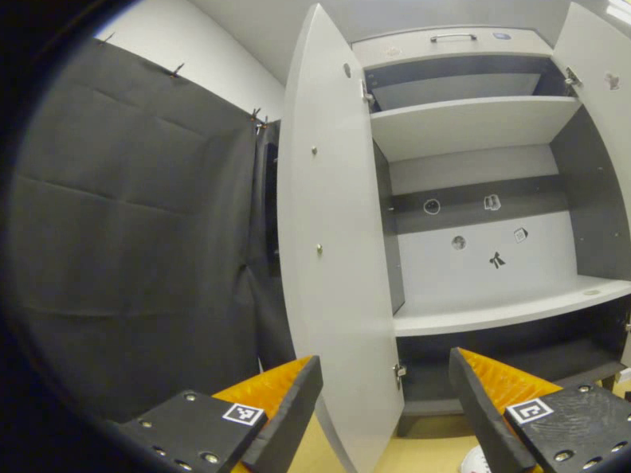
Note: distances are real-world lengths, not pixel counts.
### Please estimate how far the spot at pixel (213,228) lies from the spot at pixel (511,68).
roughly 1111 mm

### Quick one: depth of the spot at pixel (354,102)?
roughly 380 mm

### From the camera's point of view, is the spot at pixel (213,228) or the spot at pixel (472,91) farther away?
the spot at pixel (213,228)

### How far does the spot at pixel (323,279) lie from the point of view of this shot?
roughly 224 mm

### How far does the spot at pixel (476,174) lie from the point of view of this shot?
roughly 545 mm

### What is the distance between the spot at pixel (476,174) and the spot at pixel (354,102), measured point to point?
roughly 402 mm

